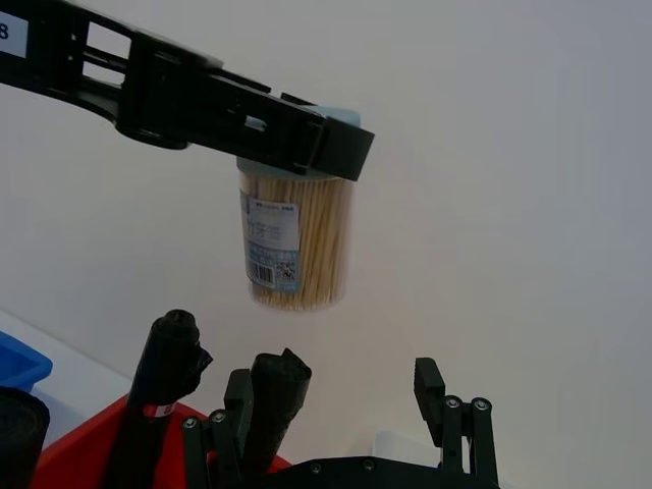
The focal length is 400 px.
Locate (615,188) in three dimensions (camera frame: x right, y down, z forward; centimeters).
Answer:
(26.5, -5.1, 36.0)

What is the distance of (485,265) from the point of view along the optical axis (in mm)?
391

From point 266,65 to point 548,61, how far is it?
270 mm

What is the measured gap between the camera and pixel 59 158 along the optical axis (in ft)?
1.540

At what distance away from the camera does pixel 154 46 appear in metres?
0.111

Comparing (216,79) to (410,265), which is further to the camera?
(410,265)

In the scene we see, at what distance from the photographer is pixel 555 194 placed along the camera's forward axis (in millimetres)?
371

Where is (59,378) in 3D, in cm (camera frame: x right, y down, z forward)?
(-28.6, 14.5, 43.1)

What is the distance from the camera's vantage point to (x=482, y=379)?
1.318 ft

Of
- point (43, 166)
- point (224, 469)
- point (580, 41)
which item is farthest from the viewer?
point (43, 166)

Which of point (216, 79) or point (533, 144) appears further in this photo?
point (533, 144)

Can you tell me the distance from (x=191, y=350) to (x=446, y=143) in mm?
296

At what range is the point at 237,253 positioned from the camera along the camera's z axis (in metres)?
0.439

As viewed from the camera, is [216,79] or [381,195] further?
[381,195]

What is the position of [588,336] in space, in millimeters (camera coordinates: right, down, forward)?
(251, 87, 378)

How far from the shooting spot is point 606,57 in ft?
1.150

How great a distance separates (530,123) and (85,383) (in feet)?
1.743

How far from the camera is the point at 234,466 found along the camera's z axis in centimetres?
10.4

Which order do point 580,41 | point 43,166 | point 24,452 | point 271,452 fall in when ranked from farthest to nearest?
point 43,166
point 580,41
point 271,452
point 24,452

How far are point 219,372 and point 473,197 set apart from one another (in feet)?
1.090

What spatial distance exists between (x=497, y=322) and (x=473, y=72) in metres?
0.241

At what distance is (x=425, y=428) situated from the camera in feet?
1.373

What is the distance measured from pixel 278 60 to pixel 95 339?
38.8cm
